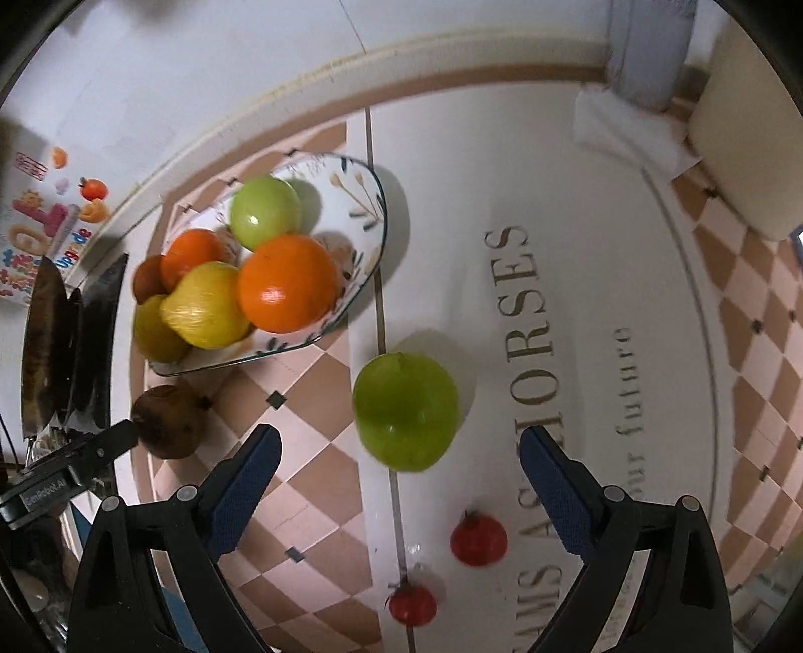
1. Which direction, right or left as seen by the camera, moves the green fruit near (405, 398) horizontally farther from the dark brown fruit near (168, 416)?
right
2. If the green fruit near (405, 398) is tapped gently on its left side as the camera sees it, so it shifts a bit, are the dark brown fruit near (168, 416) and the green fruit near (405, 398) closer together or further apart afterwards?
further apart
